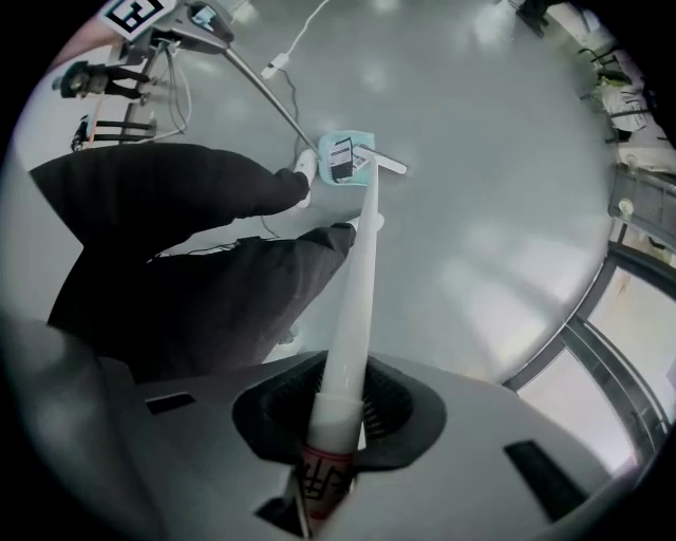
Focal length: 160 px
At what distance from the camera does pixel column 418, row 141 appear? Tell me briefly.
I'd estimate 22 inches.
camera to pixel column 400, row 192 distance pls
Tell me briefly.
I'd say 26 inches.
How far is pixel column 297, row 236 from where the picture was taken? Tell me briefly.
I'd estimate 34 inches.
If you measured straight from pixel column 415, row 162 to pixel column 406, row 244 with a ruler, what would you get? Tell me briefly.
Estimated: 15 inches.
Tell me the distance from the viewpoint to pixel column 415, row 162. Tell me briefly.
Approximately 23 inches.
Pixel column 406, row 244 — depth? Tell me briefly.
I'd estimate 29 inches.
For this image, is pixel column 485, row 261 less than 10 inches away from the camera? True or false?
false
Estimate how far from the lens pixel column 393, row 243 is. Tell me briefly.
Approximately 30 inches.
